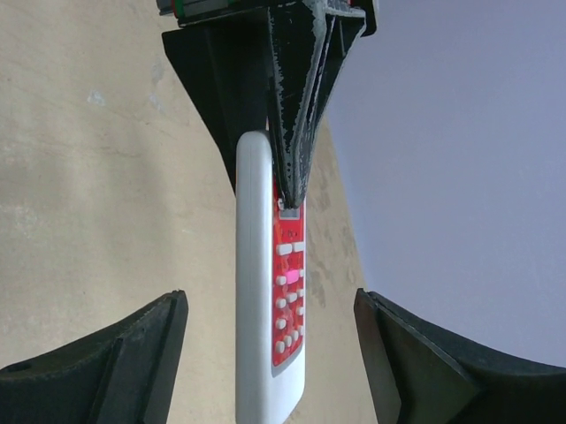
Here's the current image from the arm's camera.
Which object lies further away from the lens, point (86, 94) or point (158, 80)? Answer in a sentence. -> Comparing point (86, 94) with point (158, 80), the object at greater depth is point (158, 80).
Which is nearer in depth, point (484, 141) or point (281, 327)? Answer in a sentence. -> Of point (484, 141) and point (281, 327), nearest the camera position is point (281, 327).
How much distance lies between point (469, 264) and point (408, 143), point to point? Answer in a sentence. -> The segment joining point (469, 264) and point (408, 143) has a length of 9.9 inches.
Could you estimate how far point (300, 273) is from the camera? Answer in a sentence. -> The camera is separated from point (300, 273) by 7.6 inches.
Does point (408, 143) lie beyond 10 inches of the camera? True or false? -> True
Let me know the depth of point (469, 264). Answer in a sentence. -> The camera depth at point (469, 264) is 27.2 inches.
